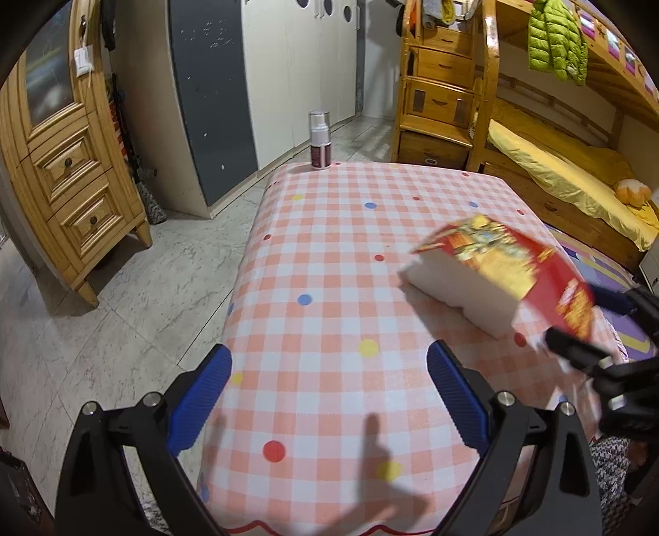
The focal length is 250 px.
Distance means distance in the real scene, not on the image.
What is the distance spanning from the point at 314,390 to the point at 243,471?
0.076 m

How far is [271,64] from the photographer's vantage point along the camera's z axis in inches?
35.99

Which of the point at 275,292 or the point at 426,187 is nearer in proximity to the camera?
the point at 275,292

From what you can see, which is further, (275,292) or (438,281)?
(275,292)

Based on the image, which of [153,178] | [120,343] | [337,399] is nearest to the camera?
[337,399]

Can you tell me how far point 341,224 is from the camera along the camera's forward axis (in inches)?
11.09

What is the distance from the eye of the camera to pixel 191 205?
1.003m

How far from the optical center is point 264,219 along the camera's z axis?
302 mm

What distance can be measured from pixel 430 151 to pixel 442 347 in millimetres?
1471

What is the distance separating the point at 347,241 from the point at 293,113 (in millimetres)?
1397

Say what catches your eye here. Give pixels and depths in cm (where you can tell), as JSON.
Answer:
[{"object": "box", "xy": [494, 268], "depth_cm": 14.6}, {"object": "spray bottle", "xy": [320, 139], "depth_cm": 35.1}, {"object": "bunk bed", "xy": [555, 164]}, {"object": "wooden cabinet", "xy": [61, 164]}]

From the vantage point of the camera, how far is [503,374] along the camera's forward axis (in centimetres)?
15.6

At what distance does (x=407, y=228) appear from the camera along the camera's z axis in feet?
0.905

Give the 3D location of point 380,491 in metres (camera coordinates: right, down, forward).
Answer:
(0.031, 0.128, 0.110)

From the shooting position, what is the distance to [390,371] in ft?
0.546

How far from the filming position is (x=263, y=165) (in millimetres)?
1233

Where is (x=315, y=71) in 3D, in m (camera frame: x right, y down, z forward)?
(-0.085, -1.368, 1.265)

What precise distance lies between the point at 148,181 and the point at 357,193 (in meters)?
1.189
